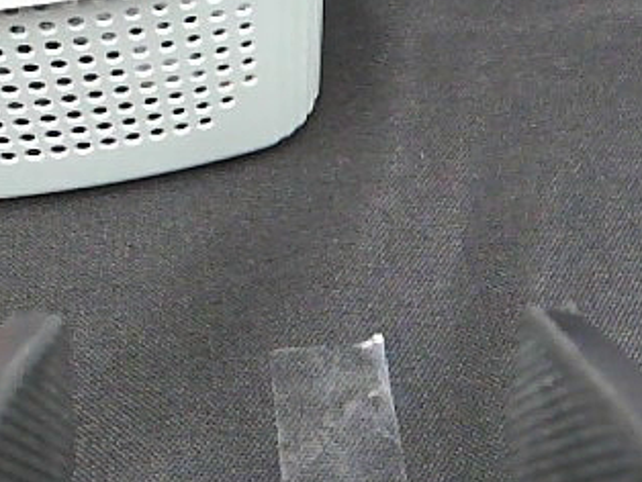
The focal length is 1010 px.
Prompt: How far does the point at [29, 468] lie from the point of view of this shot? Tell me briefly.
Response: 110 mm from the camera.

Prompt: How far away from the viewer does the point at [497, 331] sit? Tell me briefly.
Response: Its depth is about 405 mm.

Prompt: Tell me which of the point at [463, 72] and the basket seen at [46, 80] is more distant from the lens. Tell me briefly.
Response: The point at [463, 72].

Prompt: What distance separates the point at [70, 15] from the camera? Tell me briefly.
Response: It's about 348 mm away.

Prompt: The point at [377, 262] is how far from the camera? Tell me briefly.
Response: Depth: 423 mm.

